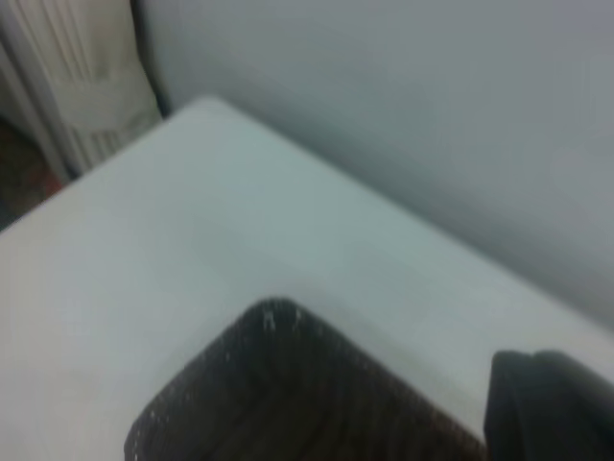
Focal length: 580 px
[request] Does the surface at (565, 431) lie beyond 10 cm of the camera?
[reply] No.
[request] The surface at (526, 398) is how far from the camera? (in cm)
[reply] Approximately 9.5 cm.
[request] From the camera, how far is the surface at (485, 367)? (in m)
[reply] Approximately 0.588 m.
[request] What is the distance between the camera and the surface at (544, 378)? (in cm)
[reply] Approximately 10.5 cm.
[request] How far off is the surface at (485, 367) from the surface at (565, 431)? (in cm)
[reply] Approximately 53.8 cm.
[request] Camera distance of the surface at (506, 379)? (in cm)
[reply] Approximately 10.6 cm.
